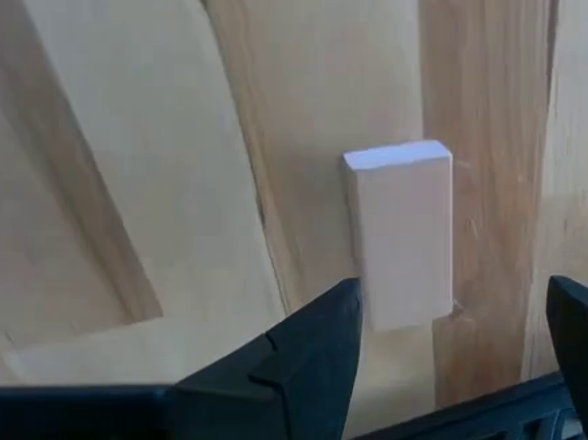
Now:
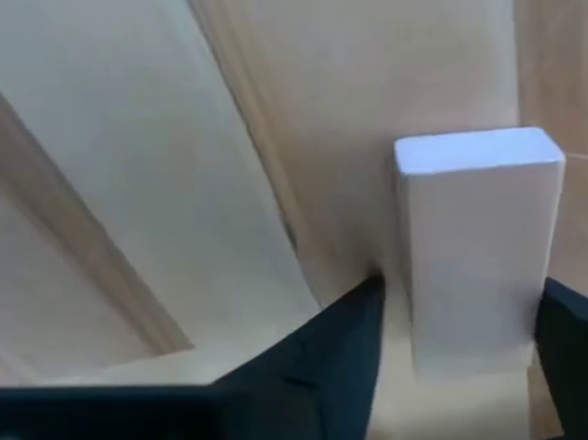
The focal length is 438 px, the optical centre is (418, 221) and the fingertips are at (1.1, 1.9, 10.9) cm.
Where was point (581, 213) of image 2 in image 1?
[467, 206]
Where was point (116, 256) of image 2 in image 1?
[117, 228]
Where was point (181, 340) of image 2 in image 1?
[154, 308]
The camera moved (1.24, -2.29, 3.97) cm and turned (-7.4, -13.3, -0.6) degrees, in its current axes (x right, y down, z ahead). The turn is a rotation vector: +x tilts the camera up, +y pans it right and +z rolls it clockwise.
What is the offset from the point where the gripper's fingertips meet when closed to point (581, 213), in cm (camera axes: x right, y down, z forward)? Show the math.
In image 1: (467, 206)
Lens distortion: small
With the camera's turn undone = (467, 206) rotated by (7.4, 13.3, 0.6) degrees = (577, 147)
Disparity in y = 147 - 213 = -66 px
Pixels from centre = 147 - 221 = -74 px
Depth = (focal length · move down - pixels from centre · move ahead) / disparity = (438 · (-2.29) - (-74) · 3.97) / (-66) = (-1003.02 - (-293.78)) / (-66) = -709.24 / (-66) = 10.7 cm
Right of the camera = (x - centre x) · depth / focal length = (581 - 418) · 10.7 / 438 = 4.0 cm
Down from the camera = (y - centre y) · depth / focal length = (213 - 221) · 10.7 / 438 = -0.2 cm
From the fingertips = (right, down, depth) - fingertips = (4.0, -0.2, 10.7) - (1.1, 1.9, 10.9) = (2.9, -2.1, -0.2) cm
Would the fingertips close on that exact spot? no
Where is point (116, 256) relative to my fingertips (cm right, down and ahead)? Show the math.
In image 1: (117, 228)
Lens distortion: small
With the camera's turn undone = (117, 228) rotated by (7.4, 13.3, 0.6) degrees = (247, 171)
Disparity in x = 247 - 116 = 131 px
Pixels from centre = 247 - 418 = -171 px
Depth = (focal length · move right - pixels from centre · move ahead) / disparity = (438 · 1.24 - (-171) · 3.97) / 131 = (543.12 - (-678.87)) / 131 = 1221.99 / 131 = 9.3 cm
Right of the camera = (x - centre x) · depth / focal length = (116 - 418) · 9.3 / 438 = -6.4 cm
Down from the camera = (y - centre y) · depth / focal length = (256 - 221) · 9.3 / 438 = 0.7 cm
From the fingertips = (right, down, depth) - fingertips = (-6.4, 0.7, 9.3) - (1.1, 1.9, 10.9) = (-7.5, -1.2, -1.6) cm
Would the fingertips close on that exact spot? no
